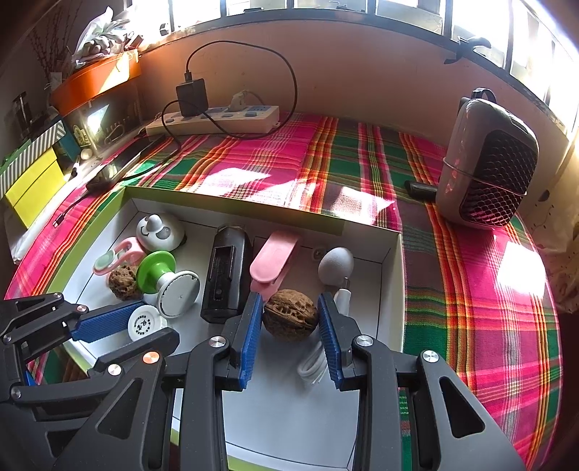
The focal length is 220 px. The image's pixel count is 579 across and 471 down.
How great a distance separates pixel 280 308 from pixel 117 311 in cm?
10.4

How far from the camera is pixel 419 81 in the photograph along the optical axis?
0.255 meters

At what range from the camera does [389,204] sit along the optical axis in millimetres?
201

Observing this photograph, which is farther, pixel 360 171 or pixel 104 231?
pixel 360 171

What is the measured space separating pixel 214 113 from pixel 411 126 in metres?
0.355

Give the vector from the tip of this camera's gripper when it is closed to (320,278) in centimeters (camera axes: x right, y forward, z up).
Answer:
(1.9, 0.8, 1.4)

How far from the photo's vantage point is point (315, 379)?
0.343 ft

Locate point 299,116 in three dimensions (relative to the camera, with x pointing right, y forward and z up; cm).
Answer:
(2.2, 35.7, 22.9)

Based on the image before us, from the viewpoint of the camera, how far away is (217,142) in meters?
0.288

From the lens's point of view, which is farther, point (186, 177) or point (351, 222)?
point (186, 177)

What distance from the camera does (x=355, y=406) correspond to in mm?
95

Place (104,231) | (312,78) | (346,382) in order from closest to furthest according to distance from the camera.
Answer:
1. (346,382)
2. (104,231)
3. (312,78)

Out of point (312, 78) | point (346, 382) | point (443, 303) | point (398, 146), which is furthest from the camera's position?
point (312, 78)

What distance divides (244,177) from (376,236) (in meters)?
0.148

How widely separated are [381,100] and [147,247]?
0.411 m

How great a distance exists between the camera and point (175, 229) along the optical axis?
161mm

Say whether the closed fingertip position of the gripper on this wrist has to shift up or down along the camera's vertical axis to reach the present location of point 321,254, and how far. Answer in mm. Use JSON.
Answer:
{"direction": "up", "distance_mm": 28}

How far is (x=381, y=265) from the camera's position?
0.152m

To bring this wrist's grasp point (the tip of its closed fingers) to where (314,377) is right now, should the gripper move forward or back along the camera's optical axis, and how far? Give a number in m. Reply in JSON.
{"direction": "back", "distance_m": 0.025}

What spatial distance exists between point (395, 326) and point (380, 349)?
0.118 feet

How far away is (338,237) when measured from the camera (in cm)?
14.6

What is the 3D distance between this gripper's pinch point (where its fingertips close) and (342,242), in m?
0.054

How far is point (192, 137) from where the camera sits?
1.034 ft

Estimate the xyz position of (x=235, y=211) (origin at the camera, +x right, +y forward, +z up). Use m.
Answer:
(-0.038, 0.156, 0.023)

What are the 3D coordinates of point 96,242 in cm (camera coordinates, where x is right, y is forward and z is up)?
(-17.2, 14.5, 0.1)

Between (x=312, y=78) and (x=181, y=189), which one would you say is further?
(x=312, y=78)

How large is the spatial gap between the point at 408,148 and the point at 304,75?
0.223m
